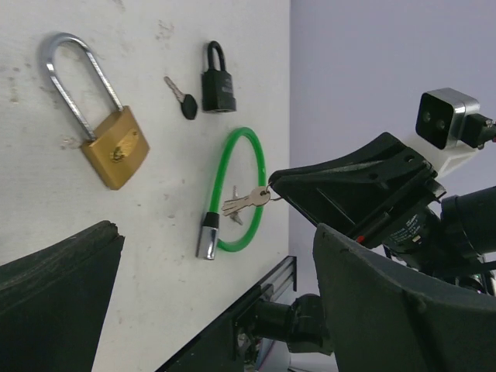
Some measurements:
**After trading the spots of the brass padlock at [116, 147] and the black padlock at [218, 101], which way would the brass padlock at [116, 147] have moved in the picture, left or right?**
right

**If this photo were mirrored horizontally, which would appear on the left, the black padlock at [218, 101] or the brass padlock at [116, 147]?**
the black padlock

